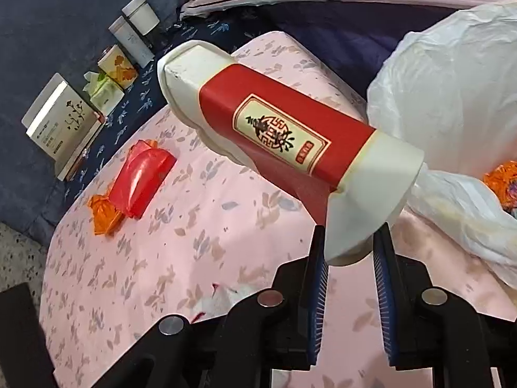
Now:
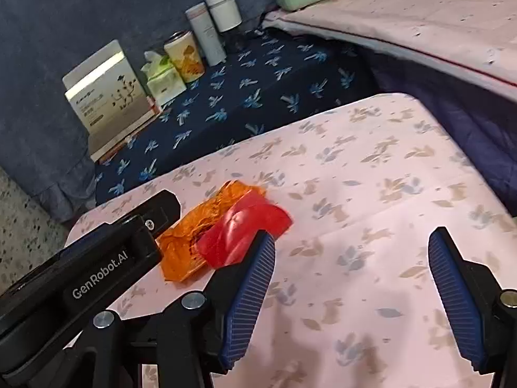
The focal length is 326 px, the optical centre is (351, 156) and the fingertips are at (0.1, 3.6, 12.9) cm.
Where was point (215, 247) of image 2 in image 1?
[124, 197]
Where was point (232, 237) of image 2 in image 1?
[136, 186]
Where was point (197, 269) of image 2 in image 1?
[116, 219]
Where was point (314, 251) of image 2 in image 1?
[187, 174]
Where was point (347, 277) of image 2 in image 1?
[204, 186]
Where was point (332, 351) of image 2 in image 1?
[191, 250]
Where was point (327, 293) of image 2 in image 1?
[191, 204]
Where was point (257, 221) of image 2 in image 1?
[152, 167]
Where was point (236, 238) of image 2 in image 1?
[138, 185]
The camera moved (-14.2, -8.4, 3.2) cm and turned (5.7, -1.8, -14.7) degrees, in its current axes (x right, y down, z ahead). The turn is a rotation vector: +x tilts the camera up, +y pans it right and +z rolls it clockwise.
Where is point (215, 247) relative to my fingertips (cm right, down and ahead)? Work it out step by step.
Same point in image 1: (124, 197)
Lens distortion: too large to triangulate
Depth by eye: about 29.5 cm
Right of the camera: about -13.5 cm
Down from the camera: about 9.0 cm
From the fingertips = (right, down, depth) - fingertips = (-13.5, 9.0, 29.5) - (0.1, 3.6, 12.9) = (-13.6, 5.4, 16.6) cm
Between the fingers? no
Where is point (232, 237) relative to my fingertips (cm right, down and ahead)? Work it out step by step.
Same point in image 1: (136, 186)
Lens distortion: too large to triangulate
Depth by eye: about 30.1 cm
Right of the camera: about -11.8 cm
Down from the camera: about 8.1 cm
From the fingertips = (right, down, depth) - fingertips = (-11.8, 8.1, 30.1) - (0.1, 3.6, 12.9) = (-11.9, 4.5, 17.2) cm
Between the fingers? no
